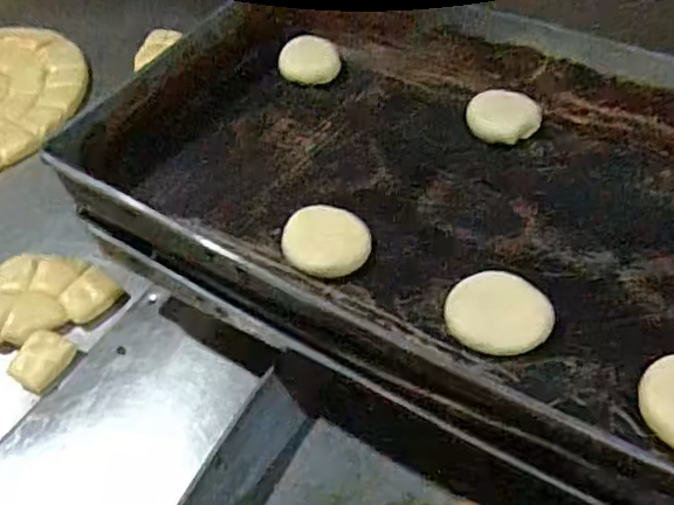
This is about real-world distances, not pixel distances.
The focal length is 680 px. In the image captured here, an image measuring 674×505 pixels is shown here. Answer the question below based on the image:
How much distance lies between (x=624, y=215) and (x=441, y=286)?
0.174 m

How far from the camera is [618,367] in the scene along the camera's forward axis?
474 mm

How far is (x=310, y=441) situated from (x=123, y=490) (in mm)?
172

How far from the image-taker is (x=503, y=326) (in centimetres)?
48.0

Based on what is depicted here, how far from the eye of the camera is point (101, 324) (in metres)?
0.694

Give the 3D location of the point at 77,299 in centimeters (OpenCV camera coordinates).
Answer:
(-26.7, 4.9, 69.1)

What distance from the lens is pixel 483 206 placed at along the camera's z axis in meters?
0.579

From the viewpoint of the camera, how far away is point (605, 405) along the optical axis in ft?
1.486

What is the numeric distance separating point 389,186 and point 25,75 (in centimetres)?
60.8

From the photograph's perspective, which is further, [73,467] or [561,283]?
[73,467]

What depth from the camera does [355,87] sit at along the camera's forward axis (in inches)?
27.69

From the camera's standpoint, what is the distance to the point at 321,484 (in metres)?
0.570

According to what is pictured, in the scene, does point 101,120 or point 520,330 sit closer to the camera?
point 520,330

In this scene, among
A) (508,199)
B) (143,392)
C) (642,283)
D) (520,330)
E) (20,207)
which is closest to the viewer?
(520,330)

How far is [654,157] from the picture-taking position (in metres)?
0.609

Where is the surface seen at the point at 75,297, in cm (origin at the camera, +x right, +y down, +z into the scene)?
(-27.0, 4.6, 69.2)

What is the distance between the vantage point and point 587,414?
0.447 m

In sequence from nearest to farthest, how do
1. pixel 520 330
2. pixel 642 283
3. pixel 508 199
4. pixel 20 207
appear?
pixel 520 330
pixel 642 283
pixel 508 199
pixel 20 207

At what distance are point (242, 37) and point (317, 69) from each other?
84 mm

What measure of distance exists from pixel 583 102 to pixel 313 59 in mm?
269

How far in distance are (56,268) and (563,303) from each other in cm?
50.8

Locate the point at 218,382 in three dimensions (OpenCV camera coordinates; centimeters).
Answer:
(-11.5, 12.7, 65.4)

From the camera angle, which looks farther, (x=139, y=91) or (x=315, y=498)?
(x=139, y=91)
